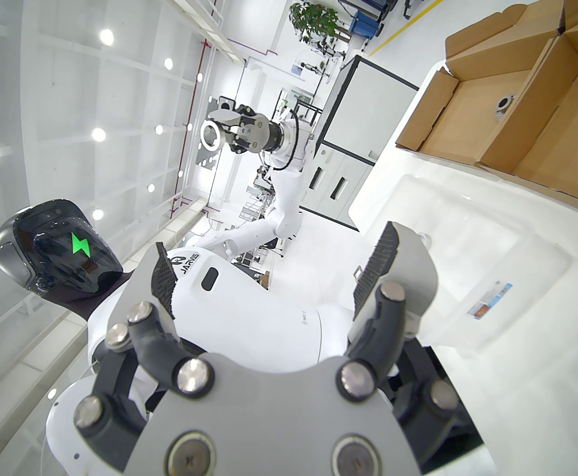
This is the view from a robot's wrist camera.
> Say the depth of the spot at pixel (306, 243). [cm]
407.2 cm
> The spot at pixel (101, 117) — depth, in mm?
3535 mm
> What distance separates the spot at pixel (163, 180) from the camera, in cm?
578.1 cm
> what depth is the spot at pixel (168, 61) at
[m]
4.382 m
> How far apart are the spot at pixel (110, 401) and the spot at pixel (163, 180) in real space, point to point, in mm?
6597 mm
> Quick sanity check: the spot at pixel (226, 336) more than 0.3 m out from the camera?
yes
